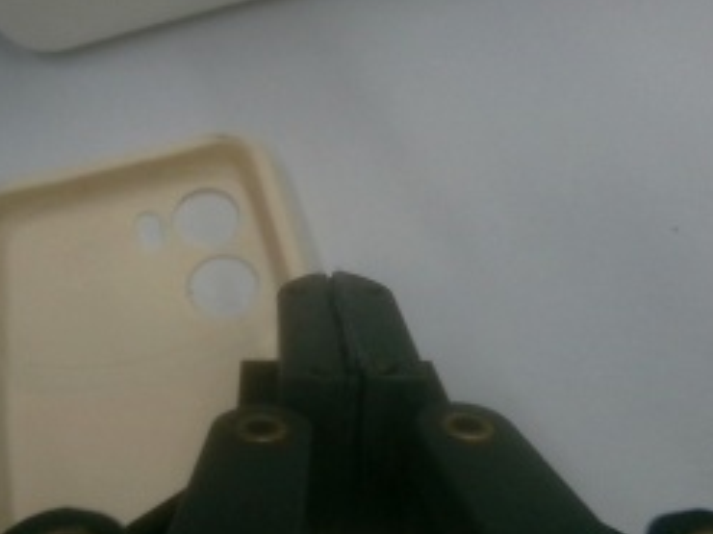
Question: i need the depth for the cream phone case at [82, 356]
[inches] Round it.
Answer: ~6 inches

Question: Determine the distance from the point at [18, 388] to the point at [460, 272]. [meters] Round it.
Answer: ~0.11 meters

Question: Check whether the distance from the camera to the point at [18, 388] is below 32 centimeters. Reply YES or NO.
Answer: YES

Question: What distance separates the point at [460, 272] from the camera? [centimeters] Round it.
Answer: ~16 centimeters

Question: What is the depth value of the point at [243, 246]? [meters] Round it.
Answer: ~0.16 meters

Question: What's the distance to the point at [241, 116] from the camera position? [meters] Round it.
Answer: ~0.18 meters

